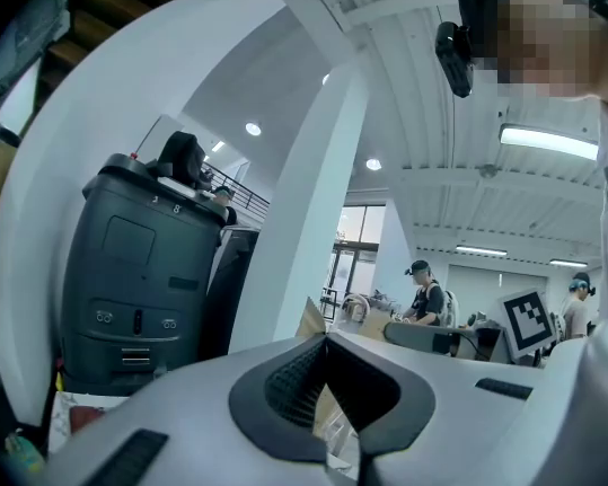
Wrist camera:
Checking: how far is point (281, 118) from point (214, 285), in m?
about 5.12 m
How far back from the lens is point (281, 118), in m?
about 4.36 m
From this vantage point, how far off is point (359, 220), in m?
about 6.54 m
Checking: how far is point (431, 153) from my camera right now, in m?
about 1.65 m
